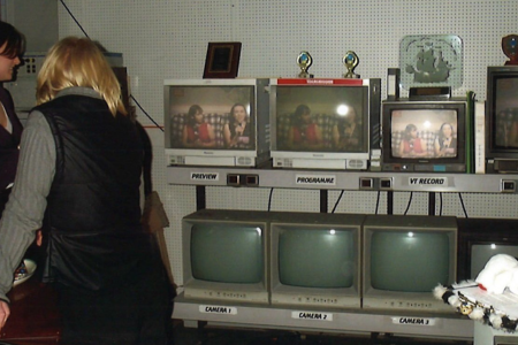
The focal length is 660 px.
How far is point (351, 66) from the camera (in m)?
3.955
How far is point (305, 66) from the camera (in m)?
3.986
